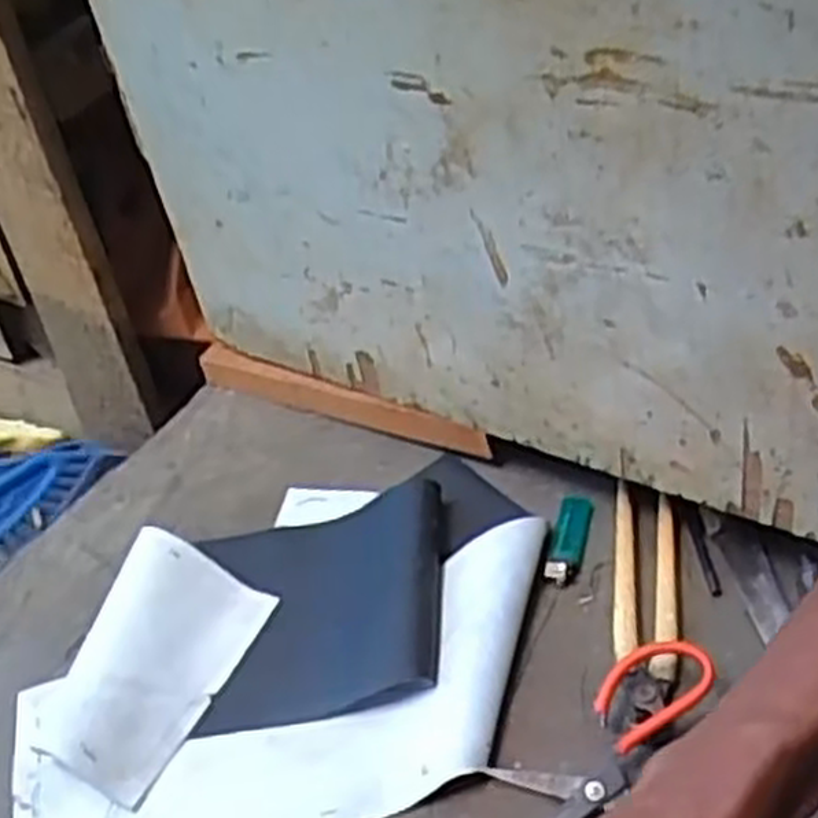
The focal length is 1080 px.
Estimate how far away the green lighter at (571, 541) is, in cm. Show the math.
Edges: (579, 496), (558, 586)
True size ≈ 7.0 cm
Apparent size = √((579 − 558)² + (586 − 496)²) = 92 px
Distance = focal length × true size / apparent size = 1080 × 7.0 / 92 = 82.2 cm
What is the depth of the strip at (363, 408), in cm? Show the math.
Edges: (200, 358), (492, 454)
True size ≈ 27.0 cm
Apparent size = √((492 − 200)² + (454 − 358)²) = 307 px
Distance = focal length × true size / apparent size = 1080 × 27.0 / 307 = 95.0 cm
